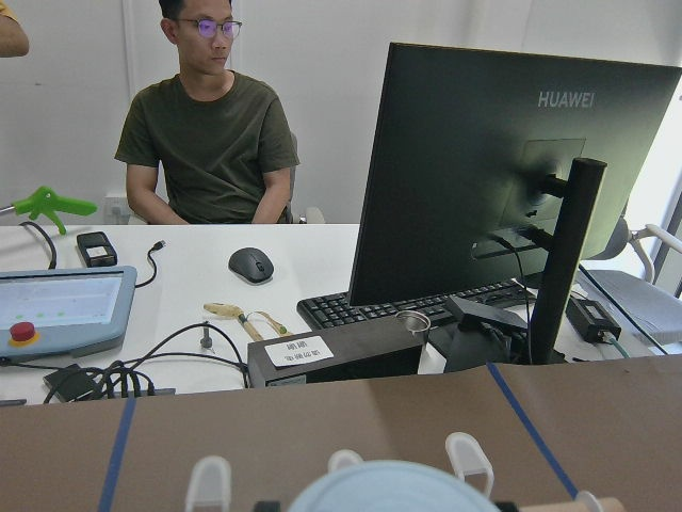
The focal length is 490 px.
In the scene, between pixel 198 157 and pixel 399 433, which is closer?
pixel 399 433

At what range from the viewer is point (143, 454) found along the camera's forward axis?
437 millimetres

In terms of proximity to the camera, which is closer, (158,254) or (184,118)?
(158,254)

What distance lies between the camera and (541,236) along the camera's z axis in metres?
0.72

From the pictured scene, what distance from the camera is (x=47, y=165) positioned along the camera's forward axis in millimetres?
2128

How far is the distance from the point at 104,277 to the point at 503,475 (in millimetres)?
696

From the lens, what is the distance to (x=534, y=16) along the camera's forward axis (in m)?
1.66

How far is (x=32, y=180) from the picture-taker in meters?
2.14

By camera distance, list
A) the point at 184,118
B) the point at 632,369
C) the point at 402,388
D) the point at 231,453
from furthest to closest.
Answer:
the point at 184,118 → the point at 632,369 → the point at 402,388 → the point at 231,453

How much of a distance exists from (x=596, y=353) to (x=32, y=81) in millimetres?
2203

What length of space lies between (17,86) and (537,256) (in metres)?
2.12

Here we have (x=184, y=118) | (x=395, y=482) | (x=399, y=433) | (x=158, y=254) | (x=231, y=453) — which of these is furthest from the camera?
(x=184, y=118)

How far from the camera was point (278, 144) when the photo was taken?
1.47m

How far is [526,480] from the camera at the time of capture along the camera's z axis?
1.470 feet

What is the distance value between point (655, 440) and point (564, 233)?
0.25 metres

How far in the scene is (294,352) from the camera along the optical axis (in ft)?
2.11

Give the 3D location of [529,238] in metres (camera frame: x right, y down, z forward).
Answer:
(0.271, -0.023, 0.716)

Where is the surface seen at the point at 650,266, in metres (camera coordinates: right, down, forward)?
(1.129, 0.043, 1.802)

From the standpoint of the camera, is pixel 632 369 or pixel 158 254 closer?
pixel 632 369

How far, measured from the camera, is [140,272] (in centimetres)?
92.7

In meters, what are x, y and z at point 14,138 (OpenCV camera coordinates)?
(-1.367, -0.484, 2.046)

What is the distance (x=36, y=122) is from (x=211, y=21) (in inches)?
47.84

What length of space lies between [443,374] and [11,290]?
2.257ft
